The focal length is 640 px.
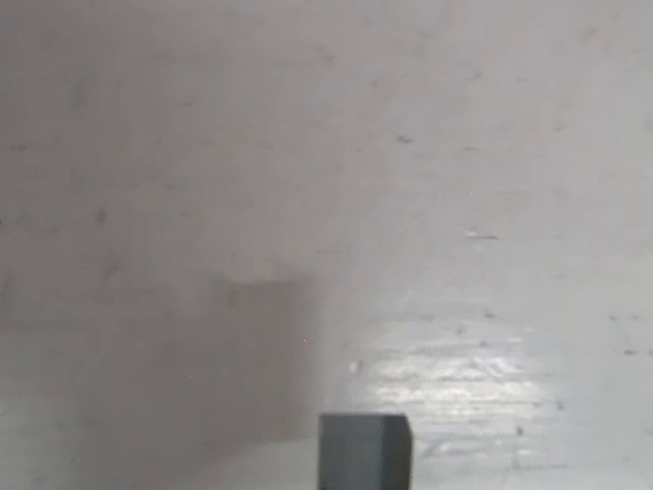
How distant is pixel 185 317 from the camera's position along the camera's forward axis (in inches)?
4.36

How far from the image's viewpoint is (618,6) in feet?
0.35

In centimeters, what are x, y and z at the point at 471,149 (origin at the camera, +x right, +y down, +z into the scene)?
(2.4, -1.6, 11.0)

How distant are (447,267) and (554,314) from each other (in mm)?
22

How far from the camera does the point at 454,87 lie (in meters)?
0.11

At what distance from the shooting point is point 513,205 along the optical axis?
11.3 centimetres

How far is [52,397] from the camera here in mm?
111

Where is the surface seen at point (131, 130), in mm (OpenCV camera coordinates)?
(-31, -17, 102)

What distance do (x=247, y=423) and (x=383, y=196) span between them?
4.4cm

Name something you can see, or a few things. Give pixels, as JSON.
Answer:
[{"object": "grey staple strip", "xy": [365, 487]}]

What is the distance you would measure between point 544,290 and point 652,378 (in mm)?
28

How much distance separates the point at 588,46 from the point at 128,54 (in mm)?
76

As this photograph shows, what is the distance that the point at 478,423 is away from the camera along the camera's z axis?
122 mm

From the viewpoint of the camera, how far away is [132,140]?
0.10 metres

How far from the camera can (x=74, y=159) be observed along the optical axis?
0.334ft
